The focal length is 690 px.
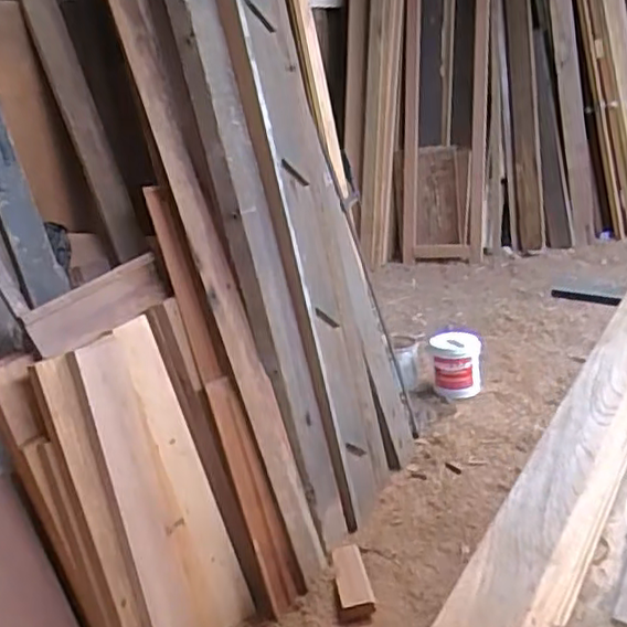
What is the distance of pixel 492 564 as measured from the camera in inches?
33.55

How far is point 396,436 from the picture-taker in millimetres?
2296

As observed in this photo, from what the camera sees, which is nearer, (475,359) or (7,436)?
(7,436)

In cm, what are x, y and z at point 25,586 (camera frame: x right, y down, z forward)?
(-57.3, 54.4, 136.7)

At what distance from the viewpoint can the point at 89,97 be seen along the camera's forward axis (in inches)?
61.86

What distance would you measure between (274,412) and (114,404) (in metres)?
0.465

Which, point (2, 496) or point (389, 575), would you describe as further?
point (389, 575)

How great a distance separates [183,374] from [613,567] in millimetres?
1037

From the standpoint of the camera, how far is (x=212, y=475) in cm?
169.6

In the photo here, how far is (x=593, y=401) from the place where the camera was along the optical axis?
115.0cm

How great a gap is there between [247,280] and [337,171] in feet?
2.680

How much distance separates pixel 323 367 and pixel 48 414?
2.736ft

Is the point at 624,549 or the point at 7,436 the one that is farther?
the point at 7,436

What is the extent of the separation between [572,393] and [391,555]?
35.35 inches

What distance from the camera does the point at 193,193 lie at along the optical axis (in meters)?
1.669

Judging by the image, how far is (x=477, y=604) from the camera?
80.4 cm

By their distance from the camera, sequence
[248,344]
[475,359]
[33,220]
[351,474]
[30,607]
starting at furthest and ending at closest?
1. [475,359]
2. [351,474]
3. [248,344]
4. [33,220]
5. [30,607]

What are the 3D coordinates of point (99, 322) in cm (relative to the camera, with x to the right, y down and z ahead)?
(-46.8, 2.0, 148.9)

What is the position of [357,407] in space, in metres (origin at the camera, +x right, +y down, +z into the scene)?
(0.123, 0.271, 2.031)

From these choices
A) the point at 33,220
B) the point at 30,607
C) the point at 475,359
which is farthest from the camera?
the point at 475,359

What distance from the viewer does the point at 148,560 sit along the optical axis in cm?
139.9

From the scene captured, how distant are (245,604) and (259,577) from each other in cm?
6.8

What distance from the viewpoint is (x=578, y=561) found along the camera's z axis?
0.853 m
